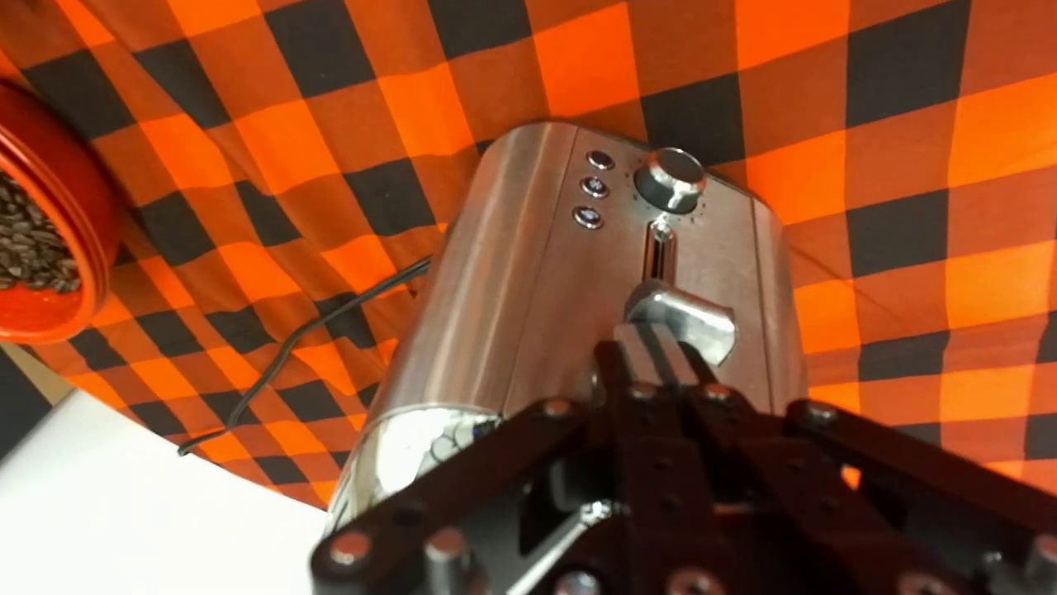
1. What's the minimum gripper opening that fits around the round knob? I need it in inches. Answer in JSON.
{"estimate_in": 1.0}
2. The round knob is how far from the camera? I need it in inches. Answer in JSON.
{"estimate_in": 9.3}
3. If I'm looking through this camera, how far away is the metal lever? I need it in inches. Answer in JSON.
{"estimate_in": 6.9}
